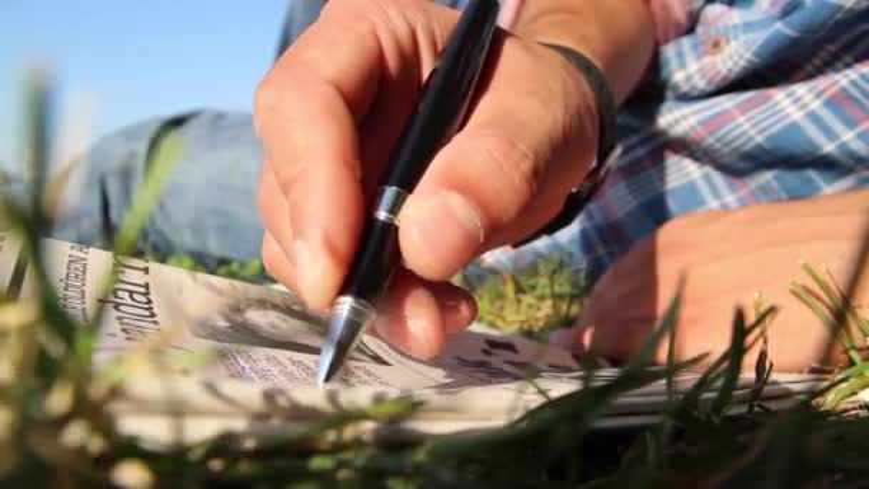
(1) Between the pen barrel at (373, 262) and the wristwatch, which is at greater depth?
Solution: The wristwatch
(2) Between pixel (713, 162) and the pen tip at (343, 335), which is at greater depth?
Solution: Pixel (713, 162)
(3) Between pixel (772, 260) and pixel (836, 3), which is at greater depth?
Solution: Pixel (836, 3)
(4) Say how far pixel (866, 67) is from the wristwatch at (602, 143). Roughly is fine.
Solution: 15 cm
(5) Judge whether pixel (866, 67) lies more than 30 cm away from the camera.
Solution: Yes
